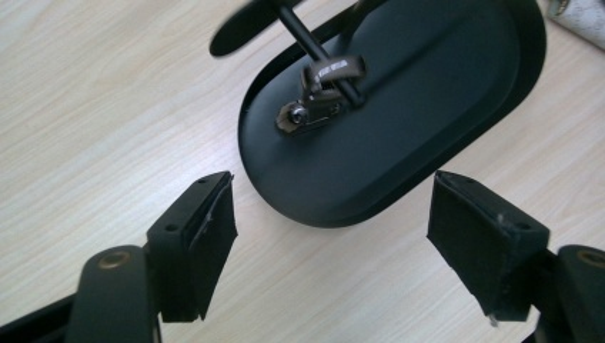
depth at the surface at (365,187) (cm) = 28.2
depth of the surface at (541,245) (cm) = 6.7
less depth (the surface at (283,76) vs the surface at (510,276)) = surface at (510,276)
the surface at (277,163) camera range (cm) = 27.3
3D dist the surface at (96,75) to the surface at (277,163) (cm) = 17.0
camera range to the surface at (19,229) (cm) = 25.2
distance from the surface at (541,245) to the surface at (283,76) (cm) = 24.0
